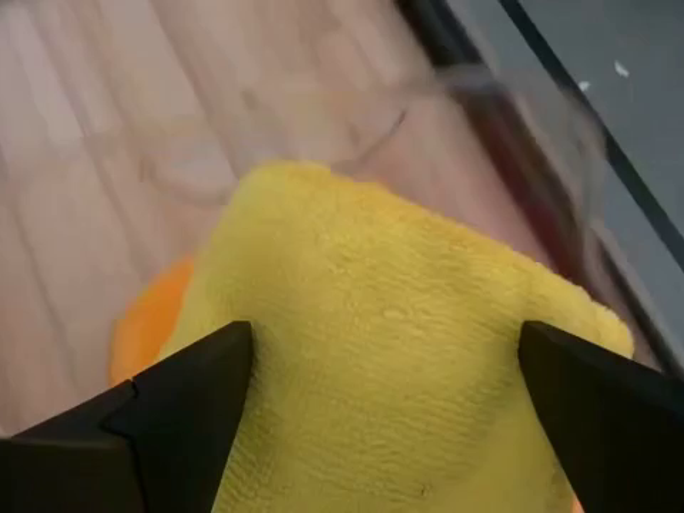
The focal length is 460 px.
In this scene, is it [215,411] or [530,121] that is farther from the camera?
[530,121]

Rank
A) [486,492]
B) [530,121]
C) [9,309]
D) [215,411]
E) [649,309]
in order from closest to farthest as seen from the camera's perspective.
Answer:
1. [215,411]
2. [486,492]
3. [9,309]
4. [649,309]
5. [530,121]

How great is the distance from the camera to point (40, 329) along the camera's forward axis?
19.1 centimetres

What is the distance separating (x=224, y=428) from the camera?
0.09 metres

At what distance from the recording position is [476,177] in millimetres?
248

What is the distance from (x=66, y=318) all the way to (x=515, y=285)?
0.589 ft

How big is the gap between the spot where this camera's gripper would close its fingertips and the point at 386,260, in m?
0.02

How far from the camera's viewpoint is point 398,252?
4.19 inches

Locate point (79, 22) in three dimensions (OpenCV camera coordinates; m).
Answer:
(-0.137, -0.122, 0.242)

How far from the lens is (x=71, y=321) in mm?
194

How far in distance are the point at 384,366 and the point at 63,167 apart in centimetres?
19.0

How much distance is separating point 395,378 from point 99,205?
0.17 metres

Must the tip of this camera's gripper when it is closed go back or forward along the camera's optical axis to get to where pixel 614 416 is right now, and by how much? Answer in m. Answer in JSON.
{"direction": "back", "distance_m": 0.035}

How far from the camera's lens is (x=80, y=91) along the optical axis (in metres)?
0.23

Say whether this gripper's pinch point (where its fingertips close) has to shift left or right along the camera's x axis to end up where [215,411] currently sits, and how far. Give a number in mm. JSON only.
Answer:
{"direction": "left", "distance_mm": 35}

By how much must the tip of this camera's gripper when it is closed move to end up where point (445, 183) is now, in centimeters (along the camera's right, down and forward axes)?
(4.2, -5.8, 13.5)

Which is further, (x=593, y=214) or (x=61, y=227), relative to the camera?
(x=593, y=214)

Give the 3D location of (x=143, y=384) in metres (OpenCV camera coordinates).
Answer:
(-0.031, 0.020, 0.072)

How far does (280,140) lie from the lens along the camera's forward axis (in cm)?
23.7

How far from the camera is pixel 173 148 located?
0.23 meters

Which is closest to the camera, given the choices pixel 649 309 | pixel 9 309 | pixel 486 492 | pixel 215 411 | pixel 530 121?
pixel 215 411

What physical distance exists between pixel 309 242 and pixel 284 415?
0.04 m

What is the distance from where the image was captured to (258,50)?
0.832 feet

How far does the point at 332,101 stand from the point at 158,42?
0.10 m

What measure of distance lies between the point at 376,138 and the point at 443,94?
0.172 ft

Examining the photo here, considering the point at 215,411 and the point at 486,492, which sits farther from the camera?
the point at 486,492

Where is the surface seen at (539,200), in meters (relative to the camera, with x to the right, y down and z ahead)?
(0.107, -0.031, 0.249)
